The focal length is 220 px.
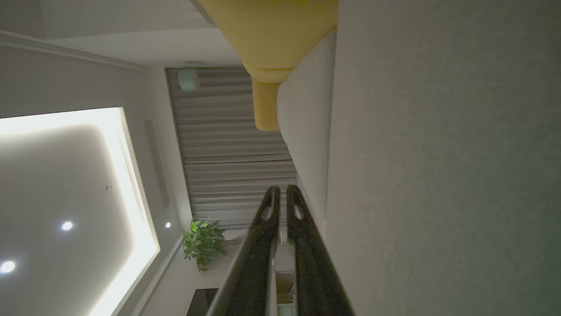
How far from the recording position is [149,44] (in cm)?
192.5

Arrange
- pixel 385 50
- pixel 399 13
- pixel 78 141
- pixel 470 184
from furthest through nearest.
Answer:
pixel 78 141
pixel 385 50
pixel 399 13
pixel 470 184

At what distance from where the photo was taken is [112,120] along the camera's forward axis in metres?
2.513

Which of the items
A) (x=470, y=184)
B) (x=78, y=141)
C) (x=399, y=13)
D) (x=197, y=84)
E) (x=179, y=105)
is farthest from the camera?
(x=179, y=105)

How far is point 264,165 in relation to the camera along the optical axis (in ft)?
13.137

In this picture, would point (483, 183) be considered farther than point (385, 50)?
No

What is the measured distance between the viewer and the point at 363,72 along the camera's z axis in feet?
0.774

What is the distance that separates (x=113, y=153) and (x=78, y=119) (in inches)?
21.38

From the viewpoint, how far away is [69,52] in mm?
1855

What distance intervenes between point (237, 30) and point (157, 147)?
11.379ft

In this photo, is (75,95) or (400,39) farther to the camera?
(75,95)

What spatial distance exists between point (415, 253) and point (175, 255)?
4176 millimetres

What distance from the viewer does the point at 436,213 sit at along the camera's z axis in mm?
144

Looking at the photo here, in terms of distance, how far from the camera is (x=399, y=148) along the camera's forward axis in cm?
17.8

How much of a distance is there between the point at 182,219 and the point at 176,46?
119.83 inches

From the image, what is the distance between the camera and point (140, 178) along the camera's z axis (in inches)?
113.86

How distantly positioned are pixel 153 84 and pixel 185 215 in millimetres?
2329

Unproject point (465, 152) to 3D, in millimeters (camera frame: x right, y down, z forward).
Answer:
(106, -14, 122)

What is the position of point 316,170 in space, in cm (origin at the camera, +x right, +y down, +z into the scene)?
(11.2, -1.7, 67.6)

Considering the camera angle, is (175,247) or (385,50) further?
(175,247)

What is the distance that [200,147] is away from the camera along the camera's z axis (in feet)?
12.527

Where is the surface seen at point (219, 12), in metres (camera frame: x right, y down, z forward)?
(-0.152, -0.405, 0.527)

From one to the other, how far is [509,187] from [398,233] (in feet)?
0.311
